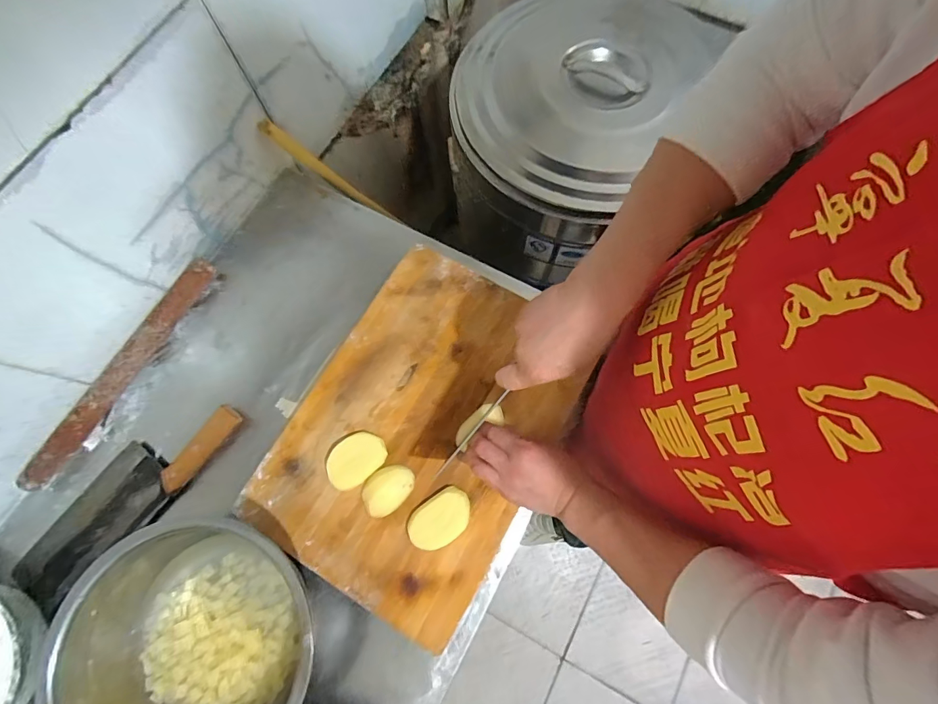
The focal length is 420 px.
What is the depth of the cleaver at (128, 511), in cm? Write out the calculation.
Endpoints: (27, 595), (225, 405)
Physical span ≈ 35.1 cm
Apparent span = √((225 - 27)² + (595 - 405)²) = 274 px
Depth = focal length × physical span / apparent span = 420 × 35.1 / 274 = 53.8 cm
